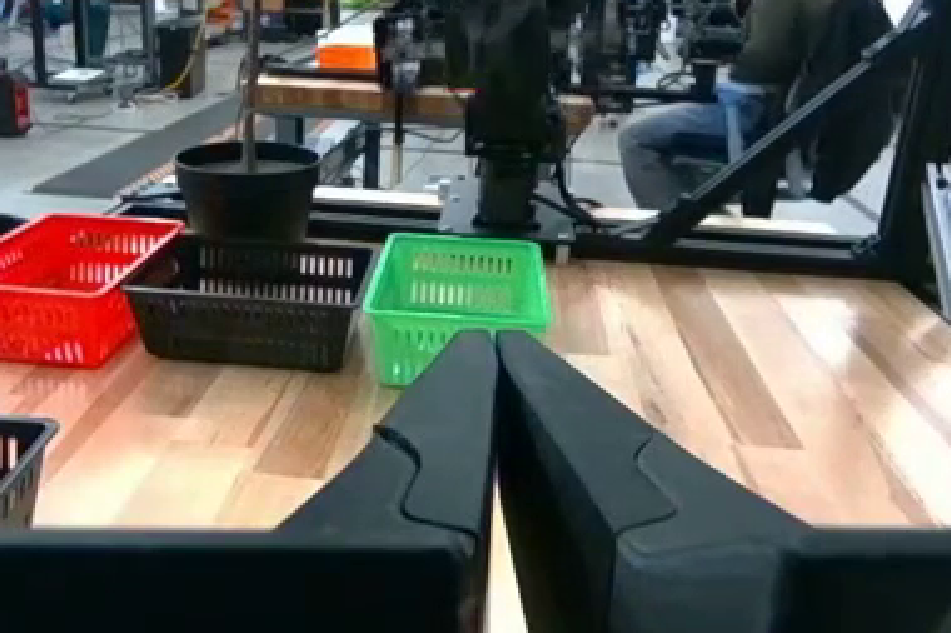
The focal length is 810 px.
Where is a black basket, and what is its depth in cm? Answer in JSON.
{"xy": [239, 301], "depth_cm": 52.6}
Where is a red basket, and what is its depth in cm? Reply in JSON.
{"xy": [38, 311], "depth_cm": 51.5}
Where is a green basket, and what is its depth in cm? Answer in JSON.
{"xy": [451, 283], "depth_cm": 65.7}
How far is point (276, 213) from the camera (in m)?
0.659
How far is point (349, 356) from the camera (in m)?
0.572
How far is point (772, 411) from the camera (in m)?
0.528
